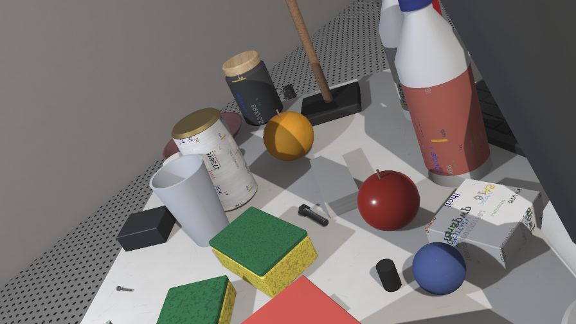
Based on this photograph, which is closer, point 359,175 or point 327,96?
point 359,175

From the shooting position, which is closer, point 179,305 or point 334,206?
point 179,305

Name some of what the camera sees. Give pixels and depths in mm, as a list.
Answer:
- bolt (312, 215): 574 mm
- box (487, 222): 440 mm
- sponge (264, 250): 507 mm

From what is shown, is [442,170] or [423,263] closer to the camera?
[423,263]

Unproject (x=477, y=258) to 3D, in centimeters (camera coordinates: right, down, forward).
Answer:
(16.1, 8.2, 43.8)

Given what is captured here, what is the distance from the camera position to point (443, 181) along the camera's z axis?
0.539 meters

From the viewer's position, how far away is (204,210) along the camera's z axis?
1.933ft

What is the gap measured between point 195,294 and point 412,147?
306 mm

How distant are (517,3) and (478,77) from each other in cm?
55.4

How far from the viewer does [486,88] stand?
2.102 ft

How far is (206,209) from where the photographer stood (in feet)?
1.935

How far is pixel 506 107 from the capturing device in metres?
0.222

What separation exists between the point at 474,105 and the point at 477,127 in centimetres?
2.4

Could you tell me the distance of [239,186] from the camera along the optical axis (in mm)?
646

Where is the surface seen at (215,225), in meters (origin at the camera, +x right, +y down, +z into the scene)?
(-0.085, 0.075, 0.605)

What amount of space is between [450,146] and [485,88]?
0.587 feet

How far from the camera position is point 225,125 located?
24.78 inches

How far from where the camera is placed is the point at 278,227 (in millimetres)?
530
